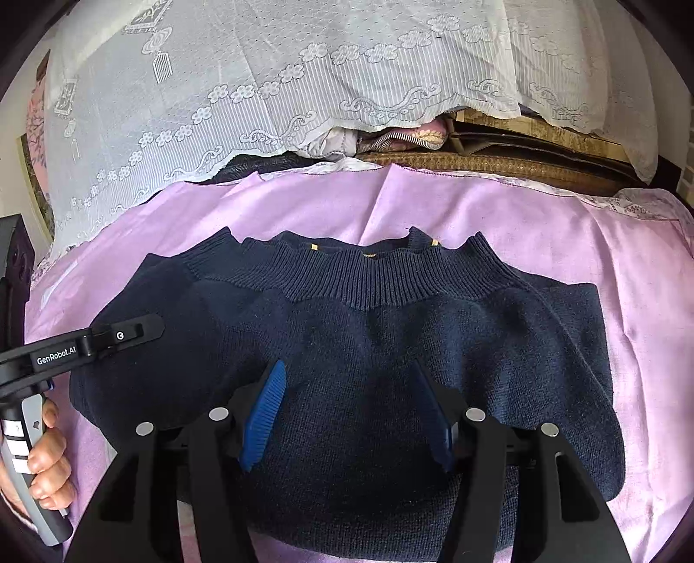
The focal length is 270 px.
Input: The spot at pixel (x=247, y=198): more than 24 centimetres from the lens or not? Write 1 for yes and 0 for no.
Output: 1
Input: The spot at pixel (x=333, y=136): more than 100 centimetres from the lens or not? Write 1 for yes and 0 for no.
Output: 0
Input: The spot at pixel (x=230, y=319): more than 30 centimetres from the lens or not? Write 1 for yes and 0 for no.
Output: 0
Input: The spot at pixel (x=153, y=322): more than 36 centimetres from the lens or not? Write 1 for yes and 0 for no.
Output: 0
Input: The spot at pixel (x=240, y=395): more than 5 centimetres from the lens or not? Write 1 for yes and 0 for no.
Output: 1
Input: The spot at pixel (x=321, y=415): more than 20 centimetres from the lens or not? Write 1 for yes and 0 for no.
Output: 0
